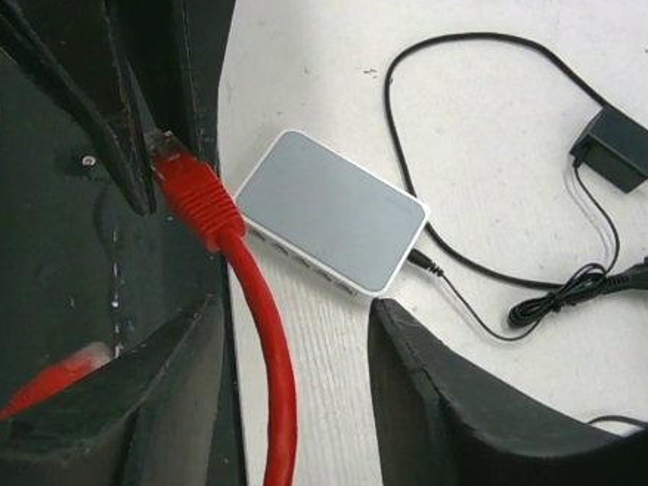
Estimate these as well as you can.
1. From the camera, how far is the spot at pixel (208, 21)?
[A] 31.9 cm [B] 21.3 cm [C] 14.2 cm [D] 9.5 cm
C
2. Distance of the spot at pixel (332, 439) relative to the spot at pixel (90, 81)?
[A] 18.8 cm [B] 26.4 cm
B
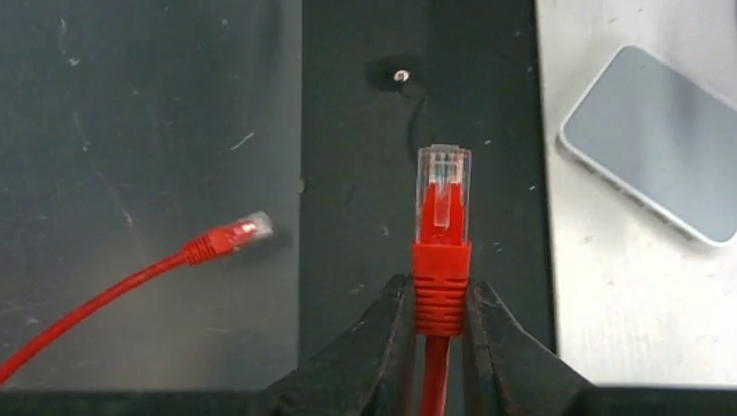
3. From the camera, how far is the spot at pixel (306, 182)?
[A] 33.8 cm [B] 47.4 cm
A
4. Distance of the spot at pixel (310, 178) relative to the spot at pixel (306, 182) (cm)?
0.3 cm.
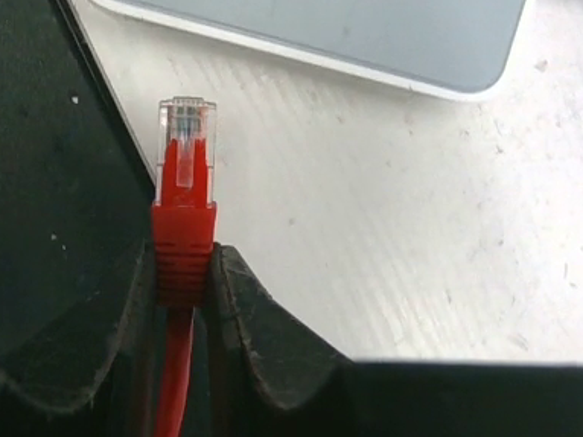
5. From the camera, how far is the spot at pixel (496, 302)?
[A] 34.6 cm [B] 19.9 cm [C] 11.5 cm
B
6. Distance of the spot at pixel (496, 302) relative to the spot at pixel (315, 322)?
[A] 5.3 cm [B] 1.4 cm [C] 2.2 cm [D] 3.4 cm
A
